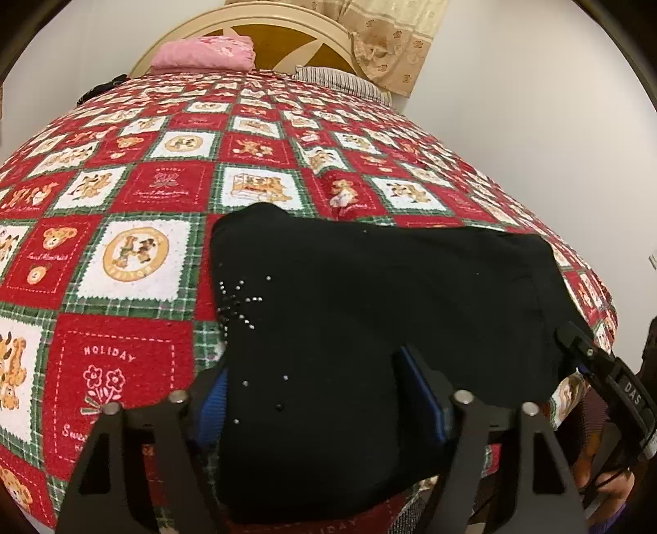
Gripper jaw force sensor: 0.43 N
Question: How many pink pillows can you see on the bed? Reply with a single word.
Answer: One

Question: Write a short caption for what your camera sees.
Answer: A folded black cloth lies on a bed with a red, white and green patchwork-style cover, with a gripper in front of it.

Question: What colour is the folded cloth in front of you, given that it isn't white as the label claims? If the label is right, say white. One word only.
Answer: Black

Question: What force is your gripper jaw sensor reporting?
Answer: My gripper jaw force sensor reports 0.43 N.

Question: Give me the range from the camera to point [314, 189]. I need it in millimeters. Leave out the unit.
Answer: 246

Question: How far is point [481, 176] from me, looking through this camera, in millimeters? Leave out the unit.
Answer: 678

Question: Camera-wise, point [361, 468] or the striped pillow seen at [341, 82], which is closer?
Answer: point [361, 468]

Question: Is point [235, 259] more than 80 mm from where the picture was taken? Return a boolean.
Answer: true

